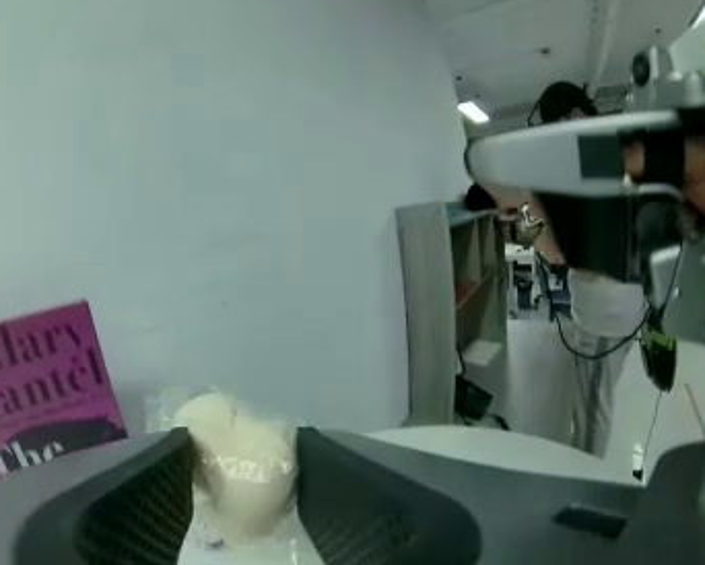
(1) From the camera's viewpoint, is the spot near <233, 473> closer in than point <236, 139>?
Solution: Yes.
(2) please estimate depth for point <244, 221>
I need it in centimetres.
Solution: Around 43.6 centimetres.
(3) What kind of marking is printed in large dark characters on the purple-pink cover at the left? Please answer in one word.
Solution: Text
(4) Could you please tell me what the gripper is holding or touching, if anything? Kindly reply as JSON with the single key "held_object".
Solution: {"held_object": "pale cream-coloured lumpy item in clear plastic wrapping"}
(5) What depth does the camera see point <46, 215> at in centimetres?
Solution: Around 21.2 centimetres.
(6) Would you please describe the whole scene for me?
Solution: A gripper's two dark jaws are at the bottom of the view, with a pale, lumpy item between them and a purple-pink book to the left against a plain, light wall. On the right, part of a robot arm is in view, with a person standing behind it. There is also an open shelf unit and a ceiling light in the background of the room.
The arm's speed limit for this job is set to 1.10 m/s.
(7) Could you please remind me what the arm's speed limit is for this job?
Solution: 1.10 m/s
